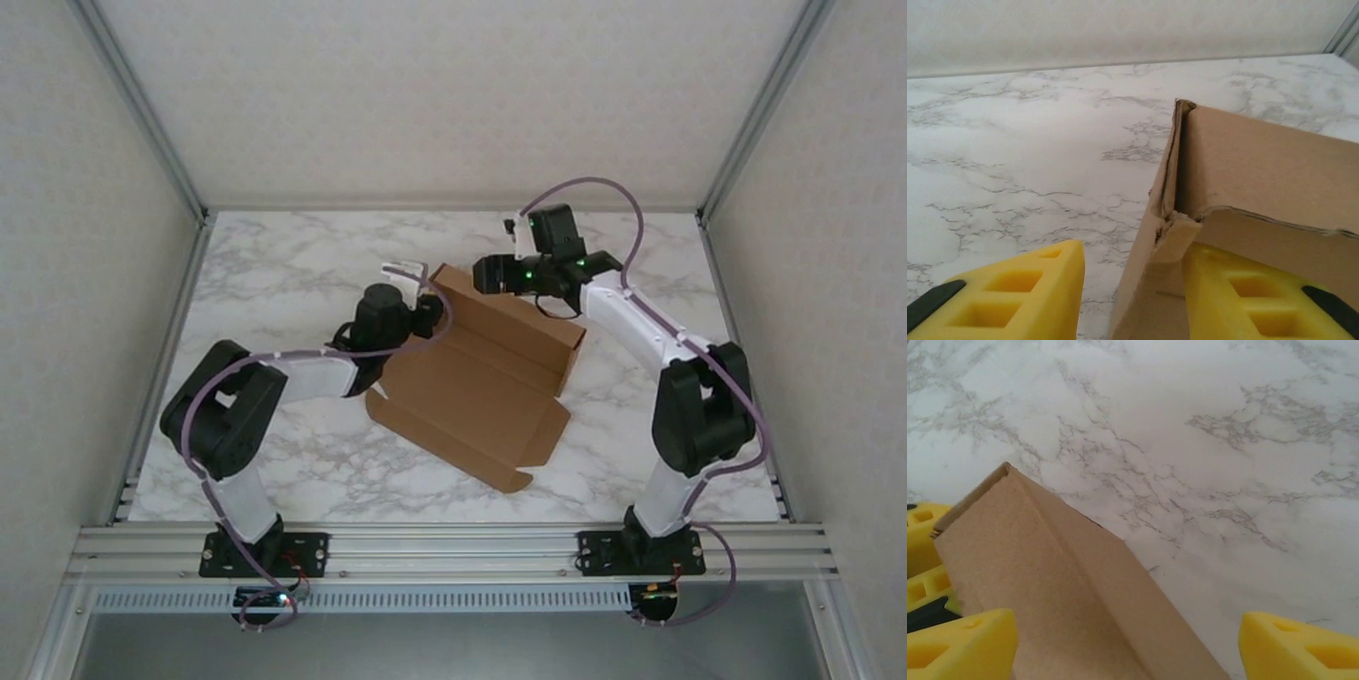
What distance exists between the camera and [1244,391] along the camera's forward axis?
0.278 meters

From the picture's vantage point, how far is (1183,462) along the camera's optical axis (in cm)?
28.3

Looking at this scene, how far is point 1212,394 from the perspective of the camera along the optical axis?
0.290 metres

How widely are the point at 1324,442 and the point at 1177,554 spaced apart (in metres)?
0.146

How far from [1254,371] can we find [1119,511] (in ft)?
0.578

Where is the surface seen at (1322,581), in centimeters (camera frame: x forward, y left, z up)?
(22.2, -13.4, -5.1)

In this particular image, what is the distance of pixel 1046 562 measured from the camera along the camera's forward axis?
0.124 m

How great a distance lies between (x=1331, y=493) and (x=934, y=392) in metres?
0.535

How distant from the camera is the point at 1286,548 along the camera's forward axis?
235 millimetres

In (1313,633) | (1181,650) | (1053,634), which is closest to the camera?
(1313,633)

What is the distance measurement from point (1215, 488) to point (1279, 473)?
1.99 inches

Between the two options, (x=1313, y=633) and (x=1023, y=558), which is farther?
(x=1023, y=558)

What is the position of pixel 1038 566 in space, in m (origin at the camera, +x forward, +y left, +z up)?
(0.125, 0.038, -0.023)

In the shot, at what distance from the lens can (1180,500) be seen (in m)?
0.276

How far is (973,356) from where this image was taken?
0.450 m

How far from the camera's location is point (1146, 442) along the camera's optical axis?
30.3cm

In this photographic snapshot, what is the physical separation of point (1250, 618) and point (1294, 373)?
0.833 feet

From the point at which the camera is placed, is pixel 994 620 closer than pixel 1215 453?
Yes

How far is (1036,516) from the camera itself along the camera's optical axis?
0.131 meters

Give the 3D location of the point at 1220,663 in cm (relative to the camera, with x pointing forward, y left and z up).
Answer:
(23.3, -6.5, -11.4)

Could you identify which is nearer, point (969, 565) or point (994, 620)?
point (994, 620)

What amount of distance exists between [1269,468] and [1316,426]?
4.9 centimetres

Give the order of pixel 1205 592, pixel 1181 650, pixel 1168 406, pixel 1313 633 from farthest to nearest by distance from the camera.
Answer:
pixel 1168 406
pixel 1205 592
pixel 1181 650
pixel 1313 633
